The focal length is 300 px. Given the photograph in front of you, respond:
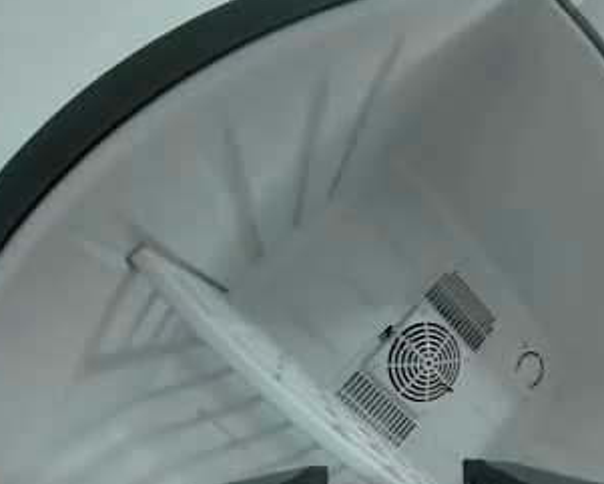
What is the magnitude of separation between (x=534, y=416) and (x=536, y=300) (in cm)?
14.7

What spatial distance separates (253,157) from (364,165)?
150mm

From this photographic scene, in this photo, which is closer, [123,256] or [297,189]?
[123,256]

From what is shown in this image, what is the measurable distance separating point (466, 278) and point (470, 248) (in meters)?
0.034

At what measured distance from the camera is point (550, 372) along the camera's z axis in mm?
263

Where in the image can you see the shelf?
(259, 356)

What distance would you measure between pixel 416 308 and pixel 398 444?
14.1 cm

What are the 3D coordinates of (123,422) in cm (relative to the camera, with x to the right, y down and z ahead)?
(-16.1, 14.1, 22.5)

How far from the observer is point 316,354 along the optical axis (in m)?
0.265

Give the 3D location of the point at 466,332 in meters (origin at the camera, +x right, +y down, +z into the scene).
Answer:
(0.170, 0.092, 0.274)

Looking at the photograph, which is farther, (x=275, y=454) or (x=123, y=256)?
(x=275, y=454)

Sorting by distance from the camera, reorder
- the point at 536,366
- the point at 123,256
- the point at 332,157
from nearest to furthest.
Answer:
1. the point at 123,256
2. the point at 332,157
3. the point at 536,366

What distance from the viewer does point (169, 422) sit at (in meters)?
0.235

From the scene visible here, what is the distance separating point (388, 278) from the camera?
0.283 m

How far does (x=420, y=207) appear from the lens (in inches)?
11.85

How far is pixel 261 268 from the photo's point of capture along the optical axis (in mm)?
273

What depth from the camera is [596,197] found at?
0.494 feet

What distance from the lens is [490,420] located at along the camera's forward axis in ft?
0.818
